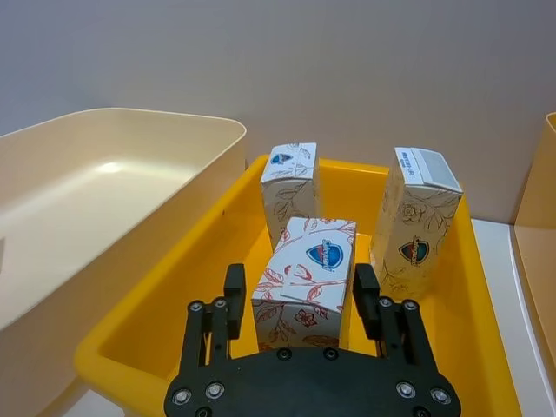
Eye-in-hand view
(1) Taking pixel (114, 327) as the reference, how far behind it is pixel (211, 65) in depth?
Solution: 21.9 cm
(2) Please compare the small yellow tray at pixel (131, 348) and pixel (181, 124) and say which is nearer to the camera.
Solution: the small yellow tray at pixel (131, 348)
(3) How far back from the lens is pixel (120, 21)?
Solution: 38.7 cm
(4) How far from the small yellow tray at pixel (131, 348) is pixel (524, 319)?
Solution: 26.8 cm
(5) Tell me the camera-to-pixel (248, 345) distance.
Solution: 22.9 cm
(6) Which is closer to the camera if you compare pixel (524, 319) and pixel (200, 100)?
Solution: pixel (524, 319)
